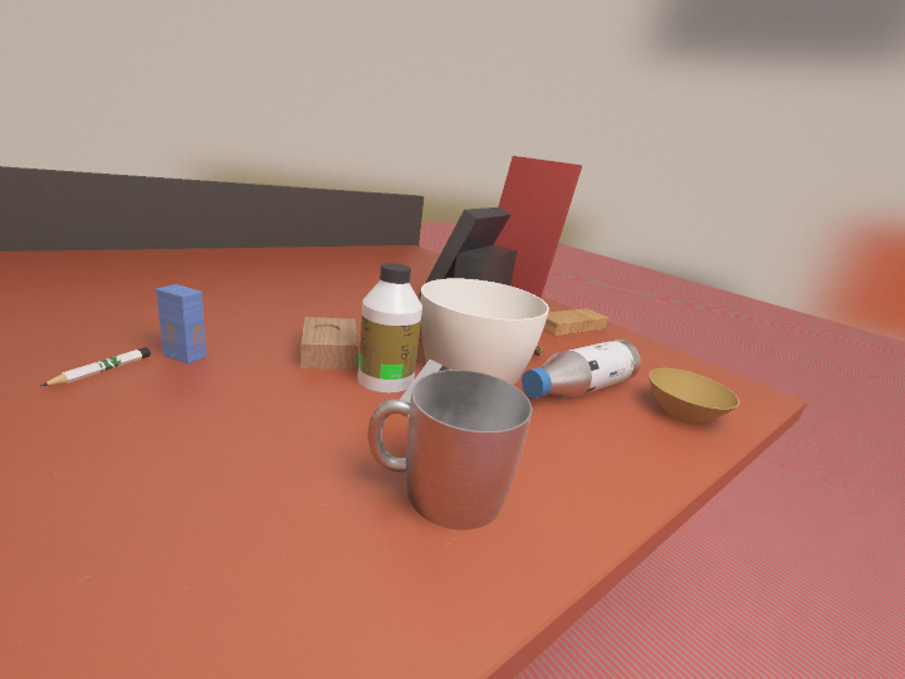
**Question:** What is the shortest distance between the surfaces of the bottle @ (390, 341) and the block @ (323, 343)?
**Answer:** 0.7 cm.

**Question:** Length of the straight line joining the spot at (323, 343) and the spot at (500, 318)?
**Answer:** 23.0 cm.

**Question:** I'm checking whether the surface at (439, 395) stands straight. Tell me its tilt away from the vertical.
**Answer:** 1°.

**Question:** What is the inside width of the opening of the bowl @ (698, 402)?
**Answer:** 8.9 cm.

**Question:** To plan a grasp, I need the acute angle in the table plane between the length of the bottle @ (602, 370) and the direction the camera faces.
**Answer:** 50°.

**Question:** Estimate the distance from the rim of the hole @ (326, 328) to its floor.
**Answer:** 0.3 cm.

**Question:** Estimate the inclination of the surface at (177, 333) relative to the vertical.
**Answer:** 0°.

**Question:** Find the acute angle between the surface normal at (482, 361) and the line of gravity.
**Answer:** 79°.

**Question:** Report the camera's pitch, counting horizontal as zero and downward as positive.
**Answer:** 22°.

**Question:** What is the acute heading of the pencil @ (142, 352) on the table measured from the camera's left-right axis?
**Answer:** 66°.

